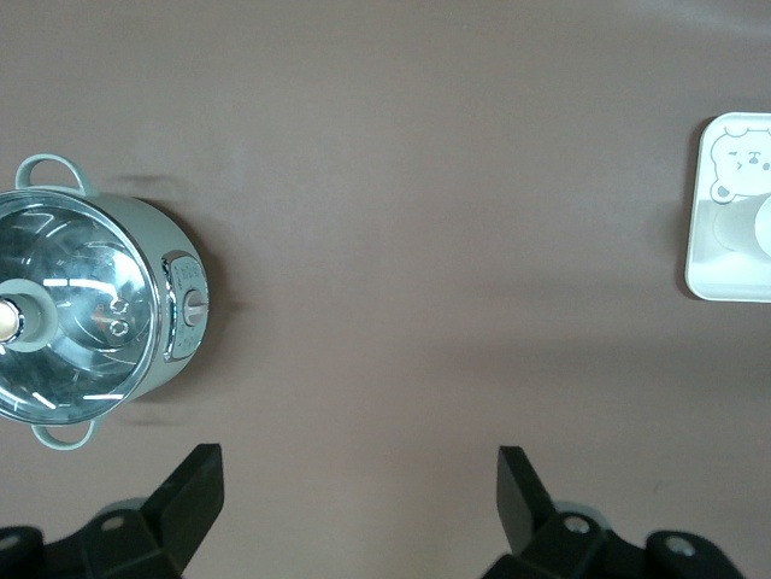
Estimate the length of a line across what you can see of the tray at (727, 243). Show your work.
Real size ≈ 22.2 cm
Edge pixels: (727, 113), (727, 300)
Size in pixels = 300 − 113 = 187 px
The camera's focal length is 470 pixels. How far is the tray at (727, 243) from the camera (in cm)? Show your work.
Depth = focal length × real size ÷ size in pixels = 470 × 22.2 ÷ 187 = 55.8 cm
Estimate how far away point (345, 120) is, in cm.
56.6
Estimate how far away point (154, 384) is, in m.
0.524
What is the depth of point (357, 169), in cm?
57.2
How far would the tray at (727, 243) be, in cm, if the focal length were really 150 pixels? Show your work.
Depth = focal length × real size ÷ size in pixels = 150 × 22.2 ÷ 187 = 17.8 cm
